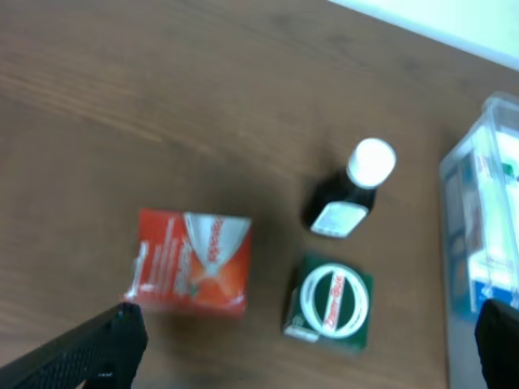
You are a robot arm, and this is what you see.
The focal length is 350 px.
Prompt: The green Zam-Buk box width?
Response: A grasp on the green Zam-Buk box requires a jaw opening of about 6.4 centimeters.

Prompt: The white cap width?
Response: A grasp on the white cap requires a jaw opening of about 3.0 centimeters.

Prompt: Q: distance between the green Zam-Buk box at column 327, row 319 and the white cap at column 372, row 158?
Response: The estimated distance from the white cap at column 372, row 158 to the green Zam-Buk box at column 327, row 319 is 12.7 centimeters.

